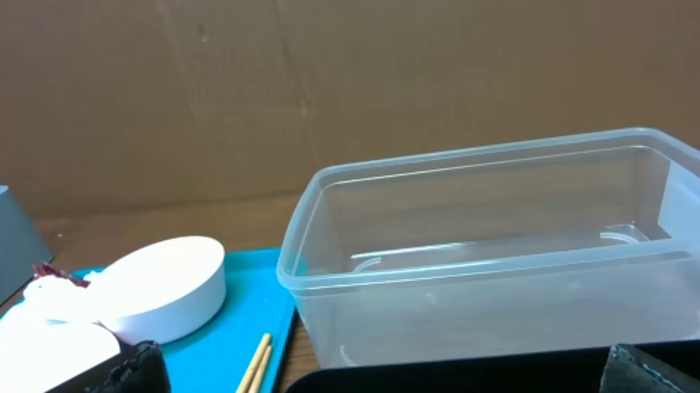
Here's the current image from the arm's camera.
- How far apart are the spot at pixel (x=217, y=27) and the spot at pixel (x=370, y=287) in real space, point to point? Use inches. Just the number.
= 16.6
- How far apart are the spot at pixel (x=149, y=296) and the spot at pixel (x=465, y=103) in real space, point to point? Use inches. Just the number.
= 16.3
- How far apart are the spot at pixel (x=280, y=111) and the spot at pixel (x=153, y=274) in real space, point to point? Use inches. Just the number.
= 10.3
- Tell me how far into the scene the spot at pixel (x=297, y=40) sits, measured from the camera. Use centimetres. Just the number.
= 56.0
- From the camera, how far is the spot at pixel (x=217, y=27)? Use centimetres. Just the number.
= 56.6
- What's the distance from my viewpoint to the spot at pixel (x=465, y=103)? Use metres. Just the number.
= 0.566
